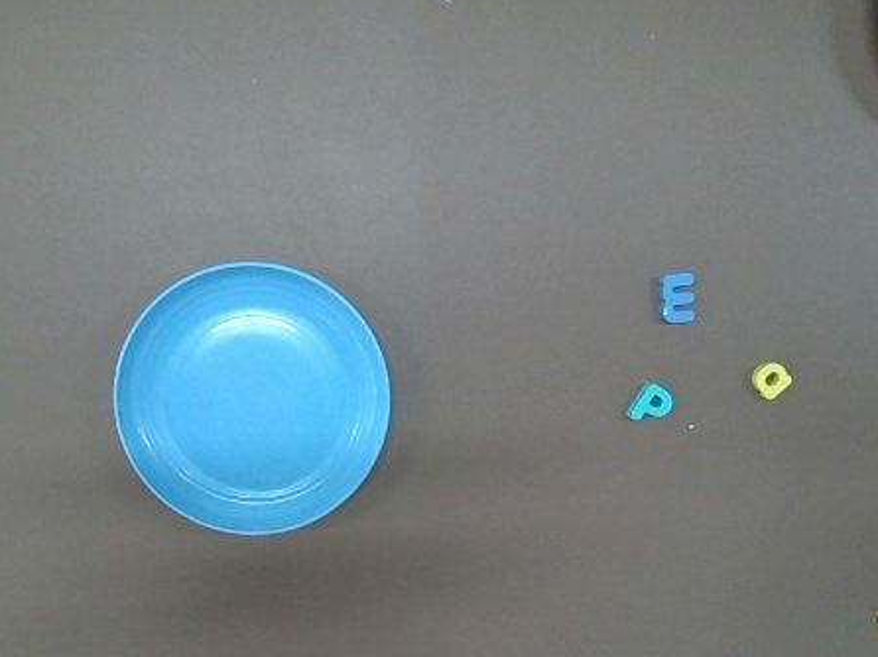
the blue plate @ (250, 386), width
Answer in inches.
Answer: 7.7 in
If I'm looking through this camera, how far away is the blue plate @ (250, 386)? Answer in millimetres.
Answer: 566 mm
